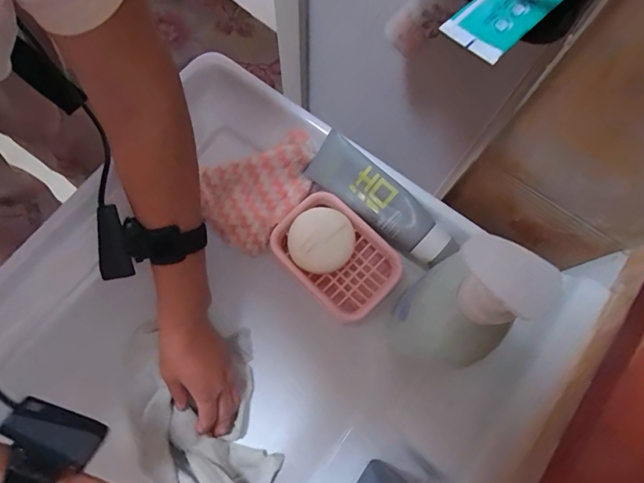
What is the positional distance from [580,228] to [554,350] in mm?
126

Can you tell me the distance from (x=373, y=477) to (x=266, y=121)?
36.1 cm

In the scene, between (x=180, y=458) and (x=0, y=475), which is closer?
(x=0, y=475)

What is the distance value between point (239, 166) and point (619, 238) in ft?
1.224

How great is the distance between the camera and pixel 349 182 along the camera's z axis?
1.359ft

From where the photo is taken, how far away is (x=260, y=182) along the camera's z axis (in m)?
0.433

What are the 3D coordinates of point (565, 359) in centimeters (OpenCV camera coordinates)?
(20.2, 9.8, 34.0)

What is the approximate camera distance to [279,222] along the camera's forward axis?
41.0 cm

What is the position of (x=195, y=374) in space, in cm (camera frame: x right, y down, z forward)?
(-13.2, 13.8, 42.6)

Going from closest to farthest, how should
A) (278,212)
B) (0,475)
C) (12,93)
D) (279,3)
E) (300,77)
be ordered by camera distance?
(0,475), (278,212), (12,93), (279,3), (300,77)

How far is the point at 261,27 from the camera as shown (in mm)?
1356

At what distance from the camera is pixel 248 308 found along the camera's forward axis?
1.661 feet

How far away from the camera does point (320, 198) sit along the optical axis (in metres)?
0.407

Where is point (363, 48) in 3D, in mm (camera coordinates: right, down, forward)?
(79, -368, 779)

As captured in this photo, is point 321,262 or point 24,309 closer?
point 321,262

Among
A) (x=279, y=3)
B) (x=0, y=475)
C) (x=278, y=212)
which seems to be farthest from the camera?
(x=279, y=3)

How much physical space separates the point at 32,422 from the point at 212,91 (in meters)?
0.341

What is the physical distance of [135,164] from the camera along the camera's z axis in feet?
1.156

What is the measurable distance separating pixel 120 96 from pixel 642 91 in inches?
16.36

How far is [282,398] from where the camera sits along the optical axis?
48.7 cm

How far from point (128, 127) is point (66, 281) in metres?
0.207

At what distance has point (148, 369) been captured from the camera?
472 mm
